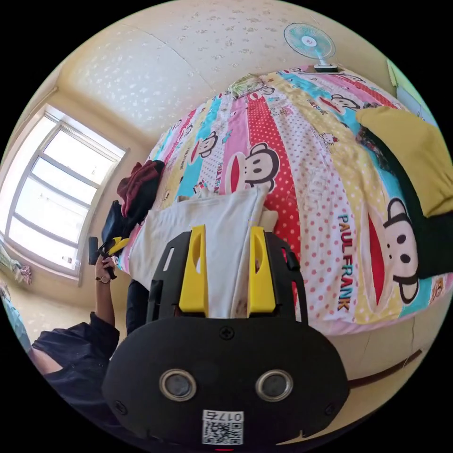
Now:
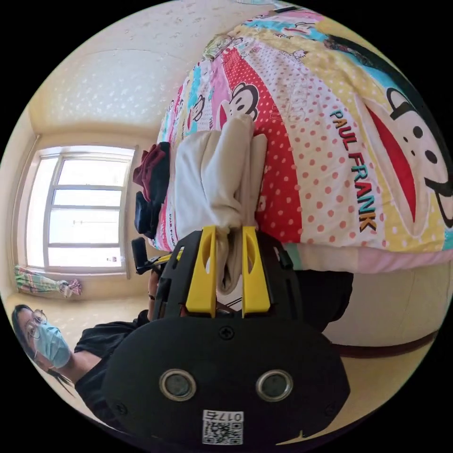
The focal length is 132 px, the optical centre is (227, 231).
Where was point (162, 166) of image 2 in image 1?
[150, 185]
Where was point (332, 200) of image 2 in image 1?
[323, 288]
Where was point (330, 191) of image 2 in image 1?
[322, 281]
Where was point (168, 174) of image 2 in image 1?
[153, 197]
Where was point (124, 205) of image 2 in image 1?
[95, 205]
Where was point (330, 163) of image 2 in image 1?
[328, 259]
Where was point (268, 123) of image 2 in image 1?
[283, 203]
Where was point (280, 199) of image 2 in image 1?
hidden
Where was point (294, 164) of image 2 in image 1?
[300, 253]
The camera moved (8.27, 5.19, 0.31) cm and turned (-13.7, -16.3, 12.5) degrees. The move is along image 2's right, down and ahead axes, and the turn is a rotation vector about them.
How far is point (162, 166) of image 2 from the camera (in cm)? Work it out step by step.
Match in image 1: (150, 185)
Lens distortion: too large to triangulate
Estimated depth ≈ 64.5 cm
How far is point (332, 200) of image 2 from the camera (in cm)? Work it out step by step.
Match in image 1: (323, 288)
Lens distortion: too large to triangulate
Estimated depth ≈ 12.3 cm
